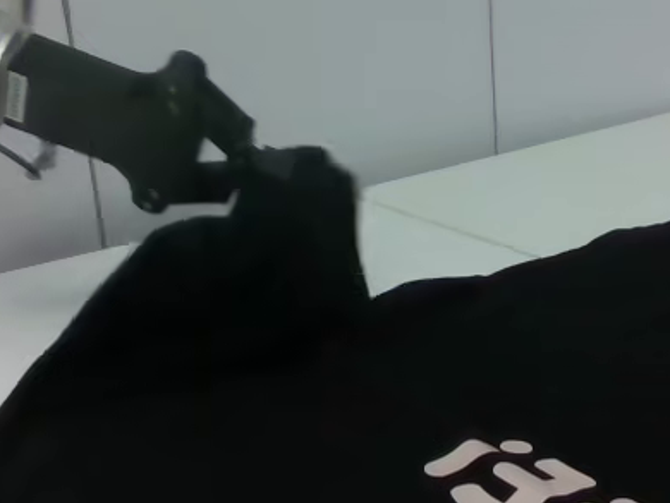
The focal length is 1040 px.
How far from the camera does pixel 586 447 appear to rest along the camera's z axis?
1.486ft

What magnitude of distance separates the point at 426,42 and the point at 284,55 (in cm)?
14.2

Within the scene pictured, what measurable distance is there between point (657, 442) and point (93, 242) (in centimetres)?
54.6

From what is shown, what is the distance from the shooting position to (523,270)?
665 millimetres

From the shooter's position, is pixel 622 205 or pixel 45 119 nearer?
pixel 45 119

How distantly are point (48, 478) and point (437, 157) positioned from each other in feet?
1.981

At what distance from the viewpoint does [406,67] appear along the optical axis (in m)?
0.951

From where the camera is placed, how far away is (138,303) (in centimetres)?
55.6

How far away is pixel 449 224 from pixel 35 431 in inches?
15.12

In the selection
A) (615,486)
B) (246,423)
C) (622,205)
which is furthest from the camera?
(622,205)

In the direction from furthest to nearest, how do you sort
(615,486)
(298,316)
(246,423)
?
1. (298,316)
2. (246,423)
3. (615,486)

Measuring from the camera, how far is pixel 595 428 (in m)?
0.469

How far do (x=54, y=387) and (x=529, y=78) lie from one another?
62.7cm

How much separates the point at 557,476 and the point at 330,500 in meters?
0.093

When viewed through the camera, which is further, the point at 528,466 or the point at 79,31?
the point at 79,31

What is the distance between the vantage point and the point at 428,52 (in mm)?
956

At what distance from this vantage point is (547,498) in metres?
0.417

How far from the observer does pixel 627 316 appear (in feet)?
1.918

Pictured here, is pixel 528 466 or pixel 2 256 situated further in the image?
pixel 2 256

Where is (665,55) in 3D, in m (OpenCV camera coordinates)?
(0.340, -0.202, 1.069)

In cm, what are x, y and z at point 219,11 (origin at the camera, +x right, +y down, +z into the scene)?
(-9.7, -20.2, 86.3)

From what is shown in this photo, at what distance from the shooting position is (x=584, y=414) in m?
0.480

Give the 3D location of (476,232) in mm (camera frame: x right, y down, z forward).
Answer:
(105, -14, 768)
